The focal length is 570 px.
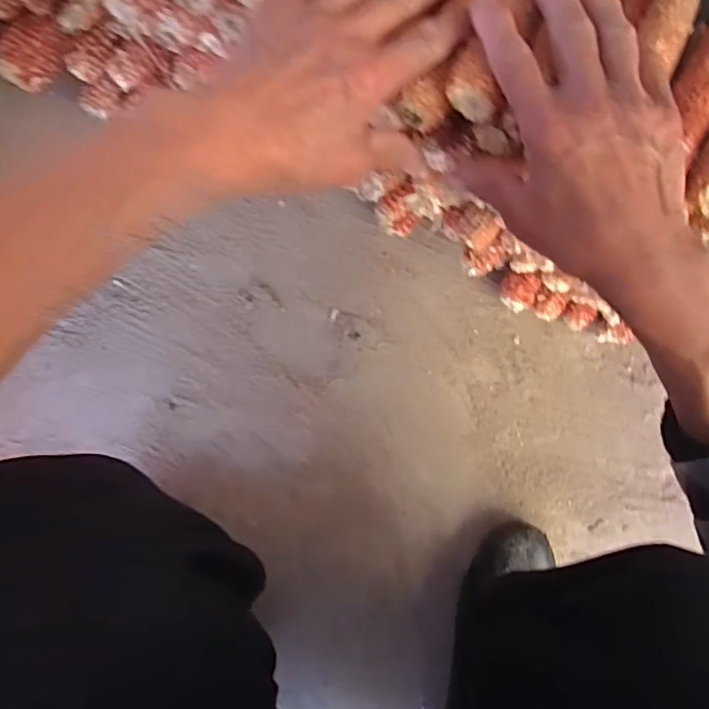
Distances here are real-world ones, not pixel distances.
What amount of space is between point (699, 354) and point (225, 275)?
1.272ft

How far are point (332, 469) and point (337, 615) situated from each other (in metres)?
0.127

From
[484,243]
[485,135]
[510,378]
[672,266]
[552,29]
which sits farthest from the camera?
[510,378]

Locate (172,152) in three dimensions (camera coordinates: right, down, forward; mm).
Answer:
(-70, -80, 233)

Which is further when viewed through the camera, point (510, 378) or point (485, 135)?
point (510, 378)

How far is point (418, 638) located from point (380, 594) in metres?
0.055

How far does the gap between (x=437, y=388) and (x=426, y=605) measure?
196mm

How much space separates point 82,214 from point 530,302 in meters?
0.357

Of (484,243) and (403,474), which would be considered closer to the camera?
(484,243)

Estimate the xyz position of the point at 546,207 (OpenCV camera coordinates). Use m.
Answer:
(0.091, -0.070, 0.256)

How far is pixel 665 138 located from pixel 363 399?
33.4cm

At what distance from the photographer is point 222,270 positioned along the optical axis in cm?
51.1

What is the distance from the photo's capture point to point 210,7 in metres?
0.307

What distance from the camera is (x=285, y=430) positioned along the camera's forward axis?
515 millimetres

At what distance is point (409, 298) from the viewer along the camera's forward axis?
0.504m

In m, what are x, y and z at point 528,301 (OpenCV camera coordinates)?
(0.152, -0.046, 0.474)

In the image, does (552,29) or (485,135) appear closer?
(552,29)

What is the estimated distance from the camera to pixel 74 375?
0.510 m

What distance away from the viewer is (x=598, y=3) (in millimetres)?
255

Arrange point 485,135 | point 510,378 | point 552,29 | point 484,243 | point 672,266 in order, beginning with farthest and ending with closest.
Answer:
point 510,378 → point 484,243 → point 485,135 → point 552,29 → point 672,266

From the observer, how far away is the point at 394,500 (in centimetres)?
51.6

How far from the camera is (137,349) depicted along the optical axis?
51.4 cm

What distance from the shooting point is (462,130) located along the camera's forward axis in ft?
1.039
